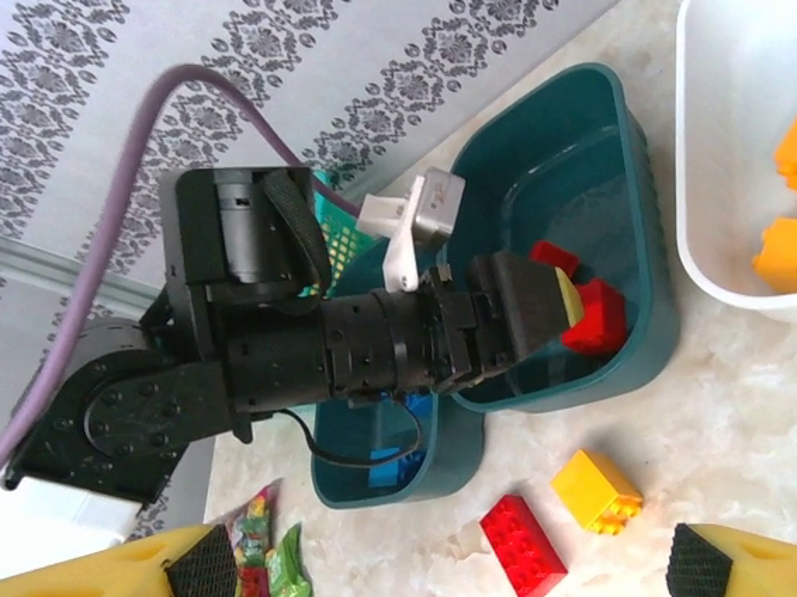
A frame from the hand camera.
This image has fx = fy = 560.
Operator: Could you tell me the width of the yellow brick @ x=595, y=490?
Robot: 5.0cm
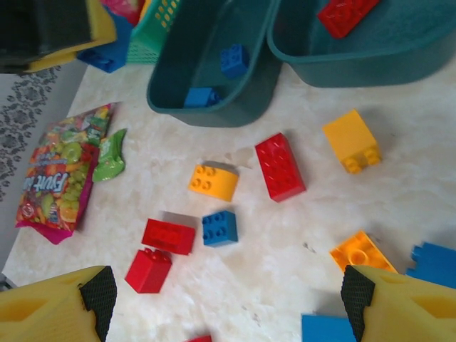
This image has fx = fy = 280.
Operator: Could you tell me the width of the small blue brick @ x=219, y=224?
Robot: 3.6cm
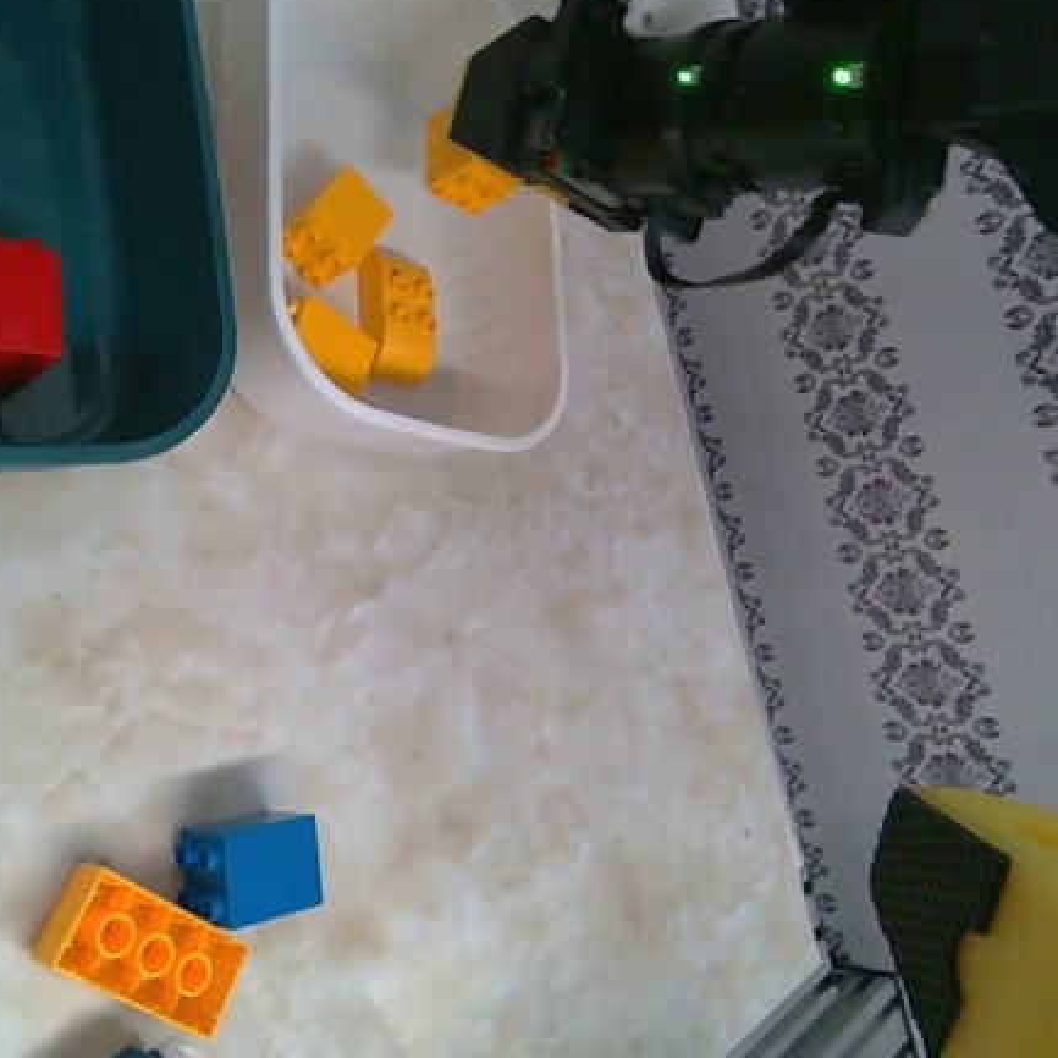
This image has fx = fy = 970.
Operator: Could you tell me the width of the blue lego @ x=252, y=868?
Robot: 4.8cm
